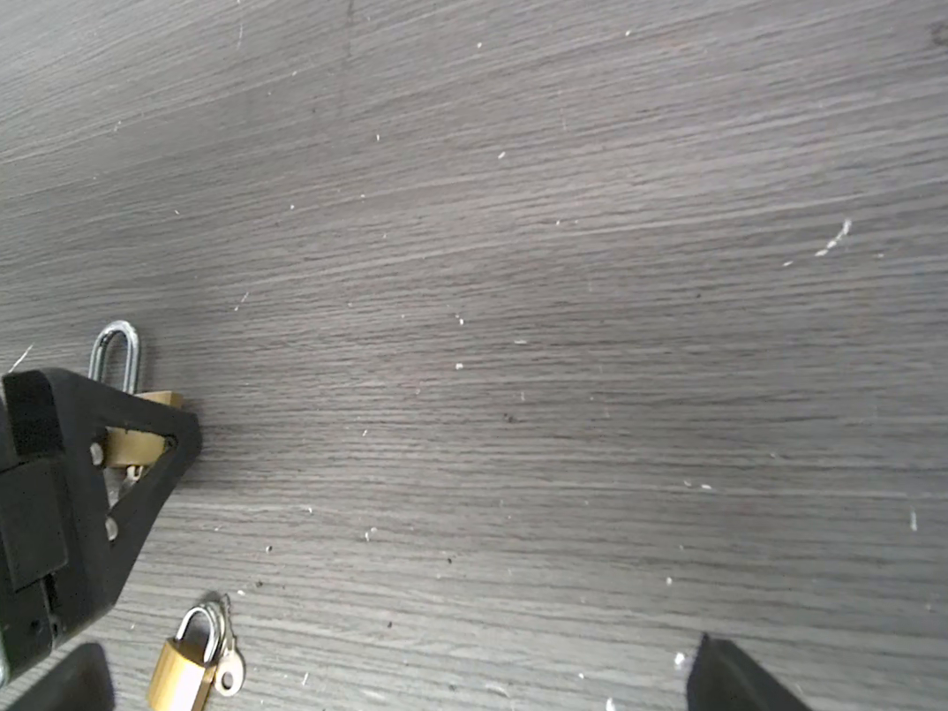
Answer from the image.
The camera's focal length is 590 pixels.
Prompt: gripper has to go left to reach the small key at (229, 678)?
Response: yes

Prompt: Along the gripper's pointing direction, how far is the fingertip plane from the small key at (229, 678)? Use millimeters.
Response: 72

